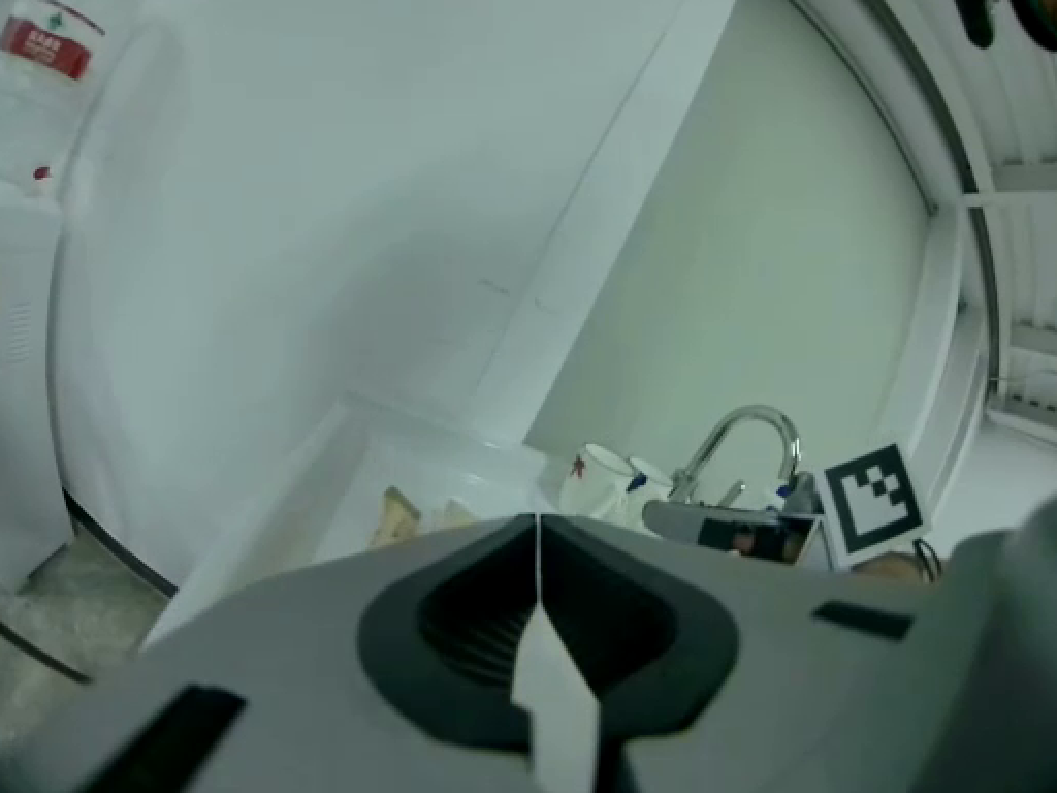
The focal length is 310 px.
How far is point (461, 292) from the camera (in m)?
0.38
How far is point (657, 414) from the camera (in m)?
0.66
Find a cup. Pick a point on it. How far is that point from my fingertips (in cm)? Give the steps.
Where the fingertips would meet: at (563, 507), depth ≈ 11.0 cm
Cup: at (599, 476), depth ≈ 36.3 cm
Forward = object depth − fingertip depth = 36.3 − 11.0 = 25.3 cm
Right of the fingertips ≈ 6.2 cm
Down from the fingertips ≈ 8.3 cm
Distance = √(forward² + right² + down²) = √(25.3² + 6.2² + 8.3²) = 27.3 cm
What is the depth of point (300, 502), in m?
0.20
